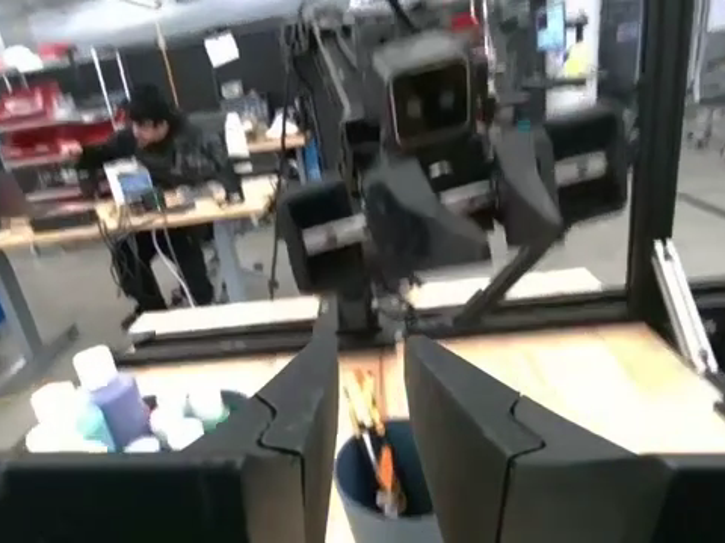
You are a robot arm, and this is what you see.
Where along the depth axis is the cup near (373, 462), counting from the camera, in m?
Approximately 0.307 meters.
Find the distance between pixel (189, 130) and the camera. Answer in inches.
Approximately 84.6 inches.
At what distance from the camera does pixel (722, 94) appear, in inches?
Approximately 178.9 inches.
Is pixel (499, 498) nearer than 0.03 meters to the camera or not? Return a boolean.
False
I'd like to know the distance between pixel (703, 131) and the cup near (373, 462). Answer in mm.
Approximately 5546 millimeters.
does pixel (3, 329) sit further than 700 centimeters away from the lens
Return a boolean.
False
